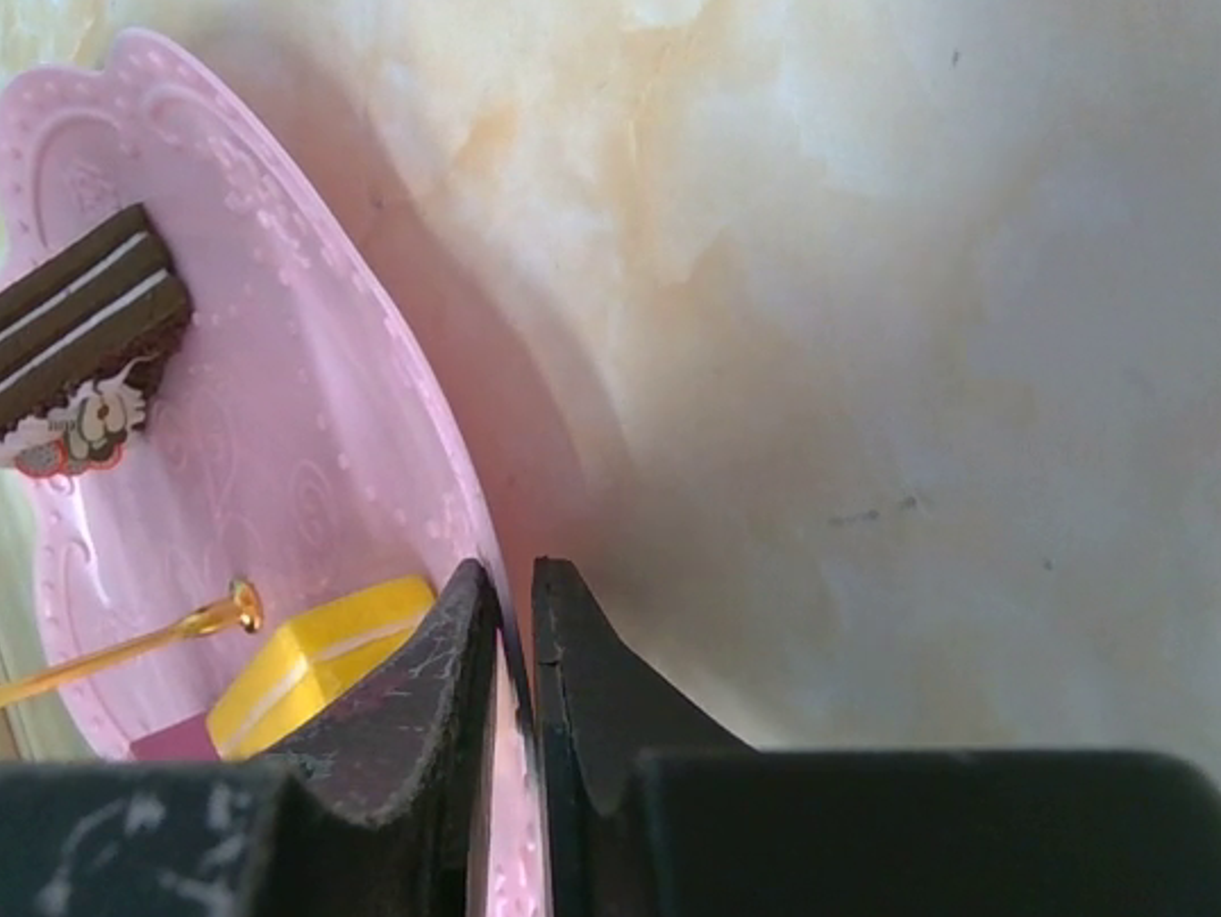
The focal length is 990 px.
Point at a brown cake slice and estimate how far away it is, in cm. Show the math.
Pixel: (44, 366)
Endpoints: (19, 281), (126, 442)
Apparent size = sqrt((126 - 19)**2 + (442 - 281)**2) = 193 px
Actual size ~ 4.5 cm
Depth = focal length * actual size / apparent size = 990 * 4.5 / 193 = 23.1 cm
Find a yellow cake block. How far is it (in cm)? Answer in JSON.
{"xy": [339, 638], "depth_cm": 16.6}
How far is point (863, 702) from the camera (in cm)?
12.0
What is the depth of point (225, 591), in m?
0.26
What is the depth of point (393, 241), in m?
0.17
